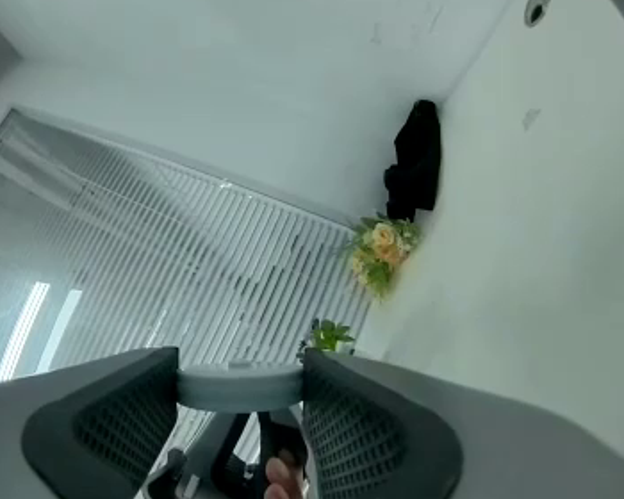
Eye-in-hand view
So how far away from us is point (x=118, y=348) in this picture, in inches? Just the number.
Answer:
22.7
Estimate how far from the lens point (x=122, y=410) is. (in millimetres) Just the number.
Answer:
56
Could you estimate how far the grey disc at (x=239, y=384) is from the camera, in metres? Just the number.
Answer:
0.087
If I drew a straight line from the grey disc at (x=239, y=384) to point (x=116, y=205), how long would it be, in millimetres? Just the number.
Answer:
809
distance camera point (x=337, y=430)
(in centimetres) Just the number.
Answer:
7.9
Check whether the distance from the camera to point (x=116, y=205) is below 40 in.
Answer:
Yes
